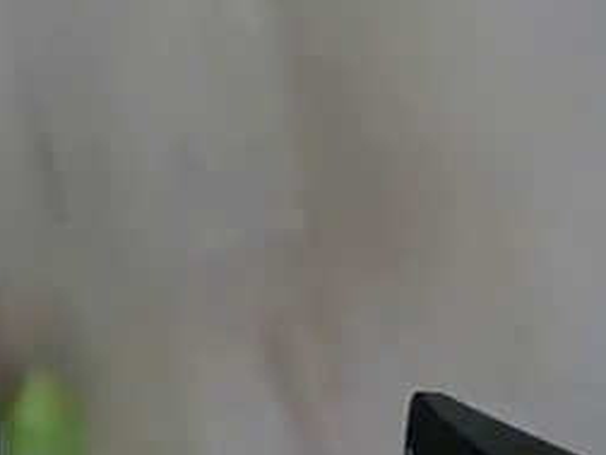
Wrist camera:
Let me know the depth of pixel (174, 417). Use centimeters.
21.8 centimetres.
Give me the range from the camera to pixel (590, 114). Use centimeters.
20.1 centimetres.
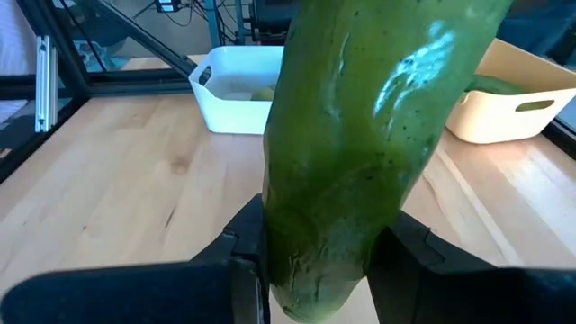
Let me know the depth of pixel (375, 168). Use centimeters.
6.4 centimetres.
Give me the range from the camera to pixel (455, 139). Use centimeters.
39.9 centimetres.
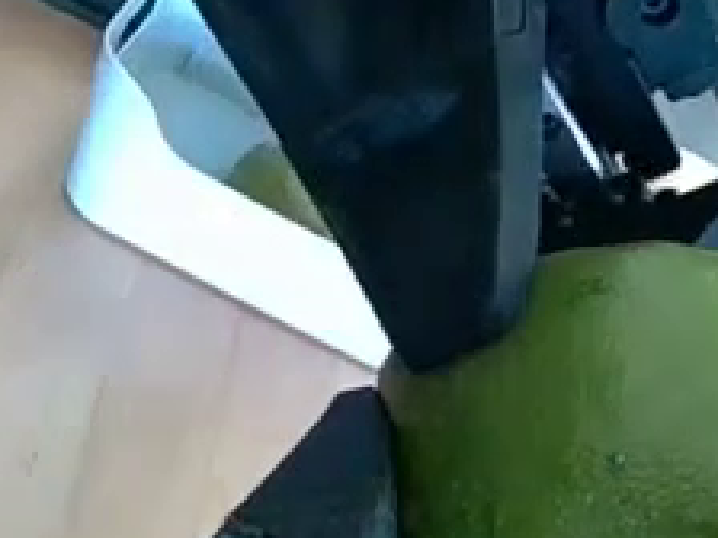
Let me know the depth of pixel (312, 401). Use centimeters.
44.4 centimetres.
Give me the range from the camera to pixel (463, 357). Use centimeters.
9.8 centimetres.
